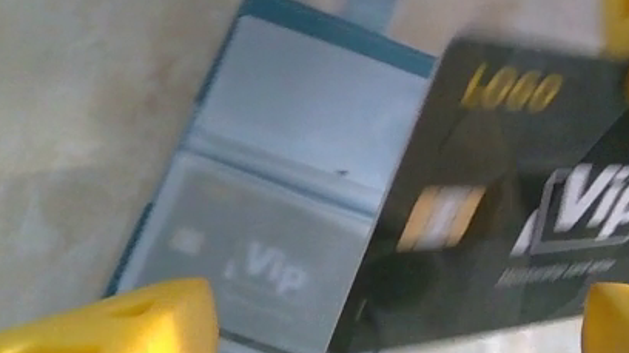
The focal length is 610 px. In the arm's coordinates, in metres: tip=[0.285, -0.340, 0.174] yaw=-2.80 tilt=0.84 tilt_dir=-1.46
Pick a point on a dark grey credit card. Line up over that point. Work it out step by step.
Dark grey credit card: pixel (544, 210)
Where the gripper would land: (400, 312)
Error right in the picture ~ 0.021 m
Error up in the picture ~ 0.015 m
Picture right, in the arm's axes = (cos(yaw), sin(yaw)) = (cos(-2.80), sin(-2.80)) = (-0.942, -0.335)
Picture up, in the arm's axes = (-sin(yaw), cos(yaw)) = (0.335, -0.942)
Move = error right * picture right + error up * picture up = 0.021 * (-0.942, -0.335) + 0.015 * (0.335, -0.942) = (-0.015, -0.021) m
Goal = tip + move = (0.285, -0.340) + (-0.015, -0.021) = (0.270, -0.361) m
Distance to move = sqrt((-0.015)**2 + (-0.021)**2) = 0.026 m
Lined up before the move (within 0.02 m)? 0.026 >= 0.02, so no
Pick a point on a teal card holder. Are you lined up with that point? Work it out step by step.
Teal card holder: pixel (270, 179)
Where the gripper would land: (400, 312)
Error right in the picture ~ -0.016 m
Error up in the picture ~ 0.050 m
Picture right, in the arm's axes = (cos(yaw), sin(yaw)) = (cos(-2.80), sin(-2.80)) = (-0.942, -0.335)
Picture up, in the arm's axes = (-sin(yaw), cos(yaw)) = (0.335, -0.942)
Move = error right * picture right + error up * picture up = -0.016 * (-0.942, -0.335) + 0.050 * (0.335, -0.942) = (0.032, -0.042) m
Goal = tip + move = (0.285, -0.340) + (0.032, -0.042) = (0.317, -0.382) m
Distance to move = sqrt(0.032**2 + (-0.042)**2) = 0.053 m
Lined up (within 0.02 m)? 0.053 >= 0.02, so no
